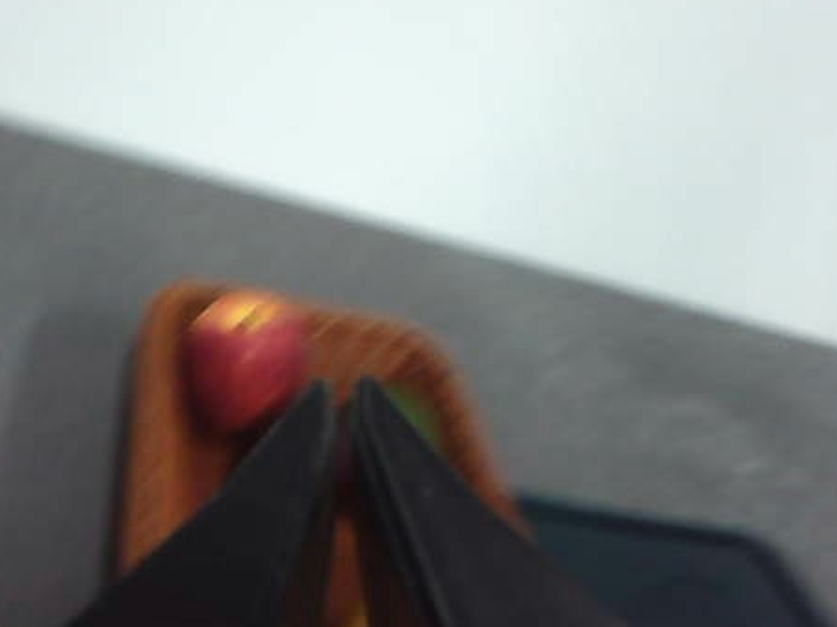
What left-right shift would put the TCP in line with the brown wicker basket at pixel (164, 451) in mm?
Lining my fingers up with the brown wicker basket takes a sideways move of 84 millimetres left.
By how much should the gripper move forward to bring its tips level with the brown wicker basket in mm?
Moving straight along its axis, the tool tip reaches the level of the brown wicker basket after 219 millimetres.
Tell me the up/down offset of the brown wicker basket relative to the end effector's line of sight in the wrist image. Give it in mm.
Aligning the fingers with the brown wicker basket, as seen in the wrist camera, takes a vertical move of 173 millimetres down.
